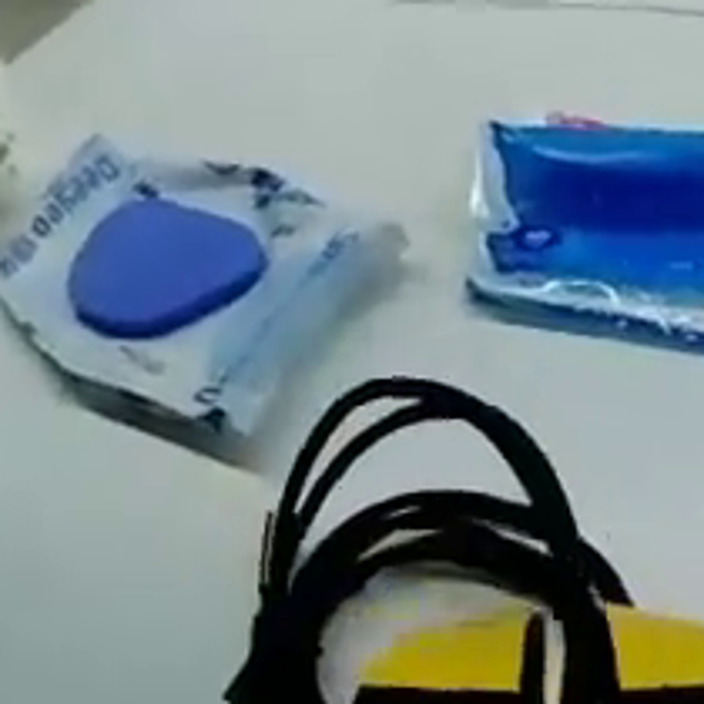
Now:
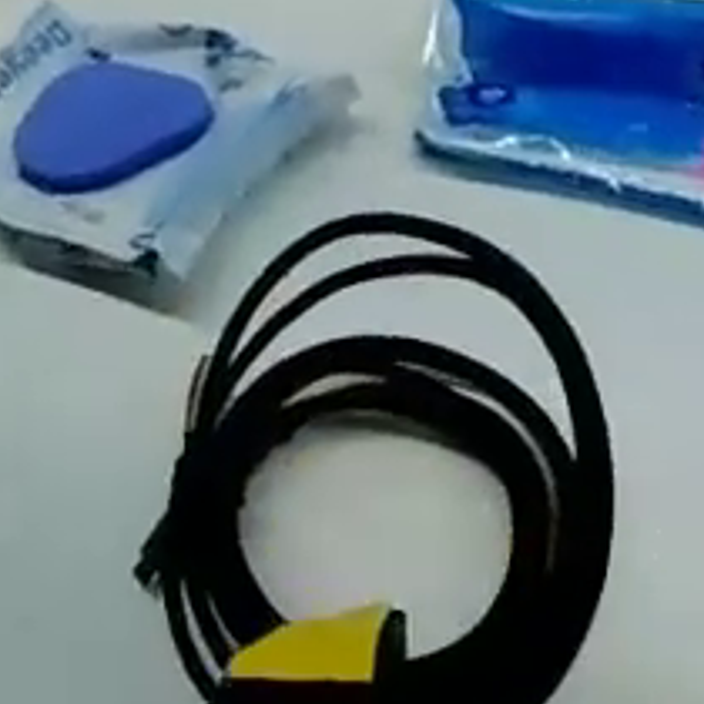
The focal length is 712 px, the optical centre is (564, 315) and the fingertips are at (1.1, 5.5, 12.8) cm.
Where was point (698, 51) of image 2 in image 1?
out of view
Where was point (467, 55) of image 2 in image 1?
[512, 200]
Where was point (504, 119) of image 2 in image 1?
[550, 263]
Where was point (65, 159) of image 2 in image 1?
[121, 303]
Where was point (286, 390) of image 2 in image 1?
[358, 547]
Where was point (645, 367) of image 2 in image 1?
[700, 509]
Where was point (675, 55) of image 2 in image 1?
out of view
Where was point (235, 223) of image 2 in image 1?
[295, 376]
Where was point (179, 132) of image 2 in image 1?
[233, 279]
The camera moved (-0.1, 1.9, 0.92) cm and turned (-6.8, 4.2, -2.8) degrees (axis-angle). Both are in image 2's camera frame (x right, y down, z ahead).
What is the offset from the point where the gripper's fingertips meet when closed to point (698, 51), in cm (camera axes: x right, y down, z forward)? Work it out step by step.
In image 1: out of view, so can't triangulate
Estimated depth ≈ 23.4 cm
Right of the camera ≈ 4.7 cm
Down from the camera ≈ -9.2 cm
From the fingertips = (right, down, depth) - fingertips = (4.7, -9.2, 23.4) - (1.1, 5.5, 12.8) = (3.6, -14.7, 10.6) cm
Between the fingers? no
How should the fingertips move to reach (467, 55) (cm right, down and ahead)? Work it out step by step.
In image 1: (512, 200)
Lens distortion: too large to triangulate
Estimated depth ≈ 24.6 cm
Right of the camera ≈ -3.6 cm
Down from the camera ≈ -9.5 cm
From the fingertips = (right, down, depth) - fingertips = (-3.6, -9.5, 24.6) - (1.1, 5.5, 12.8) = (-4.7, -15.0, 11.8) cm
Between the fingers? no
